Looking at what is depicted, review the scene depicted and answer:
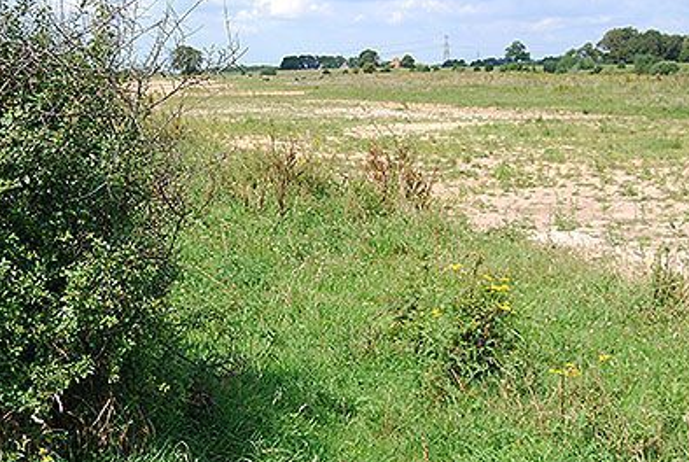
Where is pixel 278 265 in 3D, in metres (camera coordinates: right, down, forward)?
(-0.58, 0.30, 8.66)

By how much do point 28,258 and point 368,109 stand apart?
3882cm

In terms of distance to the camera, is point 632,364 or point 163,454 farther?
point 632,364

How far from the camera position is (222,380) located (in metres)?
5.44

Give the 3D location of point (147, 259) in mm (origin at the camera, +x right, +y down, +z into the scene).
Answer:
(-870, 128, 4333)

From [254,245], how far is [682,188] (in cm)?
1004

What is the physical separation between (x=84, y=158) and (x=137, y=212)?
39cm

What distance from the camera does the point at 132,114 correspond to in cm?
439

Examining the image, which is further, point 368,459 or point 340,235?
point 340,235

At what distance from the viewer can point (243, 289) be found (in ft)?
25.6

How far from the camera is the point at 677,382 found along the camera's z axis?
20.5 ft

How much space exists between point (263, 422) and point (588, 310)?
11.4 feet

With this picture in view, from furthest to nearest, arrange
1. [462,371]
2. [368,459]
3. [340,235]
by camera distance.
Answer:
[340,235] > [462,371] > [368,459]

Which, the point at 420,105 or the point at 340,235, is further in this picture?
the point at 420,105

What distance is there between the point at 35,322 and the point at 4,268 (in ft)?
0.86

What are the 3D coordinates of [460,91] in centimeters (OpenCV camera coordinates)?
(647, -780, 5570)

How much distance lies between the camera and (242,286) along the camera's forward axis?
26.0 ft

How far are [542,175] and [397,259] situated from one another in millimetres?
9928

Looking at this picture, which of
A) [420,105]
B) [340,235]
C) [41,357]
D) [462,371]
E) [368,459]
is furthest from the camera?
[420,105]

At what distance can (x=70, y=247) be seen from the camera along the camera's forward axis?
408cm

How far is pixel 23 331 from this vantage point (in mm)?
3871

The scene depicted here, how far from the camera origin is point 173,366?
4987 millimetres

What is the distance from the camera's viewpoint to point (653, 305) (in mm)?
7822
